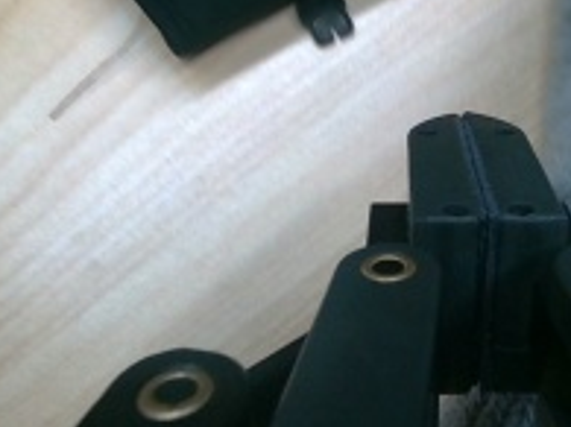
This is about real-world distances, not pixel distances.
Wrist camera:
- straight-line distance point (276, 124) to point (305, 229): 3 cm
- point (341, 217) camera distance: 16 cm
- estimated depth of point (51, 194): 17 cm
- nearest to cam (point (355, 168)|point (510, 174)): point (510, 174)
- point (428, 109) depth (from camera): 17 cm
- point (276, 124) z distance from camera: 17 cm
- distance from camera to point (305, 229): 16 cm
